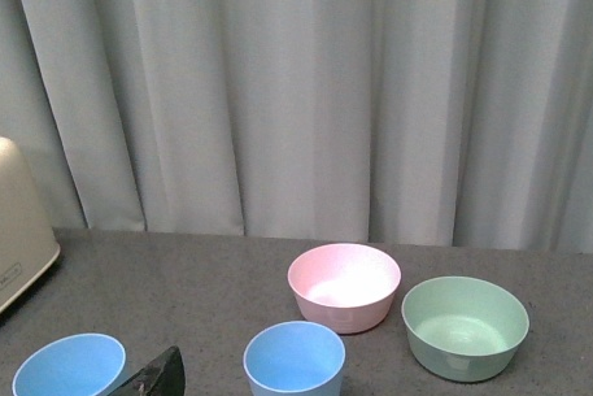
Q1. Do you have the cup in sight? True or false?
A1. true

